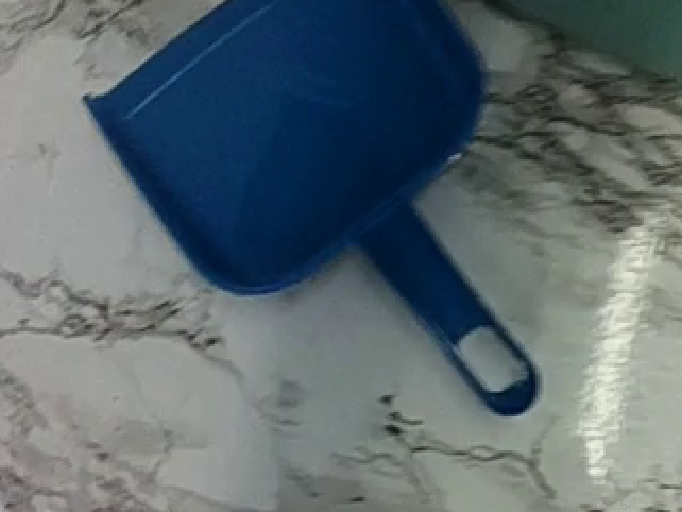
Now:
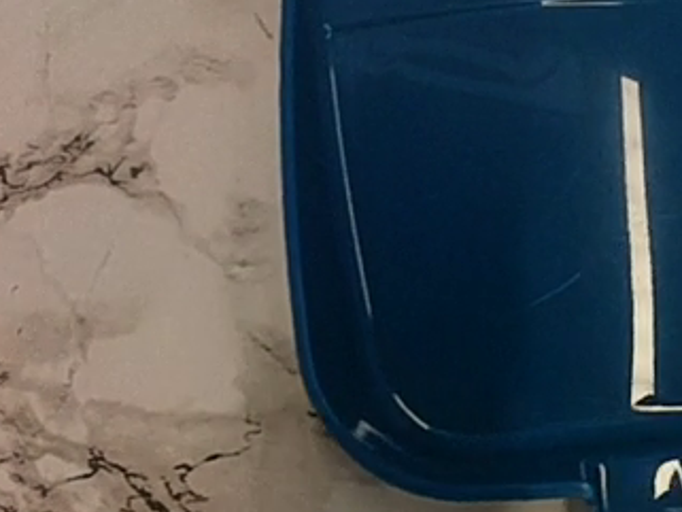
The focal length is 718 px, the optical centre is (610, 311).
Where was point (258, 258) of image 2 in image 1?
[295, 420]
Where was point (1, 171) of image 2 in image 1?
[103, 308]
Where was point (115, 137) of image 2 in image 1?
[195, 311]
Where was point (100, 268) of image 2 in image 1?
[183, 402]
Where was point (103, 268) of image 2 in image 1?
[185, 402]
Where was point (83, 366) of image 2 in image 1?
[167, 463]
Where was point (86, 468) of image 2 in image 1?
out of view
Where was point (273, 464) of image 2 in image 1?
out of view
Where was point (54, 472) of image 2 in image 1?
out of view
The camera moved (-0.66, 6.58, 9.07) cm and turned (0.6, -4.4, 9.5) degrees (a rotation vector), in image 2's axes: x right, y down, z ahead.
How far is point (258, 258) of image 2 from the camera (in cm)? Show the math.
Same point in image 1: (295, 420)
Lens distortion: too large to triangulate
Depth: about 13.9 cm
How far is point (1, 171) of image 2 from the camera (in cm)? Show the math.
Same point in image 1: (103, 308)
Lens distortion: too large to triangulate
Depth: about 13.5 cm
